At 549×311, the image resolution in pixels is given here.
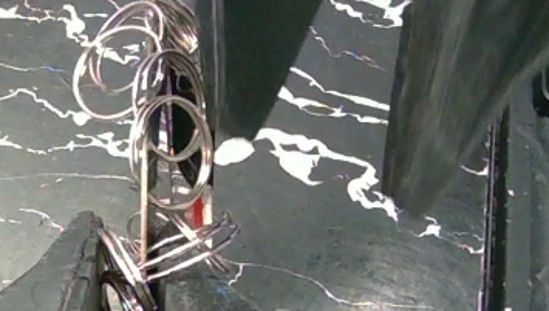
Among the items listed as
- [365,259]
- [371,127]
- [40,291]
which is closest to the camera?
[40,291]

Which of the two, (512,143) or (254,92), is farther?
(512,143)

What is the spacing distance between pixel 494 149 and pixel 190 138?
0.694ft

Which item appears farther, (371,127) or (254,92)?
(371,127)

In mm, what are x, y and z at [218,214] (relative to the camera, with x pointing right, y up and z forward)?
(-23, -24, 276)

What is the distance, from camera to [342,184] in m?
0.294

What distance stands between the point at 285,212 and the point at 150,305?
168 millimetres

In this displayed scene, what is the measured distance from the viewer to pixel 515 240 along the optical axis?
0.295m

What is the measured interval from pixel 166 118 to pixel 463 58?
2.26 inches

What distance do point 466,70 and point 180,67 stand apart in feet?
0.188

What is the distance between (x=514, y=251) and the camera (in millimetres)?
292

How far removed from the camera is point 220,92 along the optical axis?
0.447 feet

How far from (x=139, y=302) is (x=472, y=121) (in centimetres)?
6.4

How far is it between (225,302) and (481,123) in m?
0.055

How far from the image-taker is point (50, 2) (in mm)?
325

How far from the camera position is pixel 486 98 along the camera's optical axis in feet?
0.392

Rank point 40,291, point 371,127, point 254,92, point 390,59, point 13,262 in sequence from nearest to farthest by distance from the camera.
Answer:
point 40,291 < point 254,92 < point 13,262 < point 371,127 < point 390,59

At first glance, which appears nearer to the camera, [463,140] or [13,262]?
[463,140]

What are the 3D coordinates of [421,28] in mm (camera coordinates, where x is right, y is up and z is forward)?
(21, 19, 107)

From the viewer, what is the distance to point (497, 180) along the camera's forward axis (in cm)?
31.0

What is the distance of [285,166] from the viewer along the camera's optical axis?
0.965 feet

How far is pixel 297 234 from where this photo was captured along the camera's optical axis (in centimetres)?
27.7

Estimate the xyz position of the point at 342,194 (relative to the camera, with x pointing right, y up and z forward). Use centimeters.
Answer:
(2.7, -1.6, 29.1)
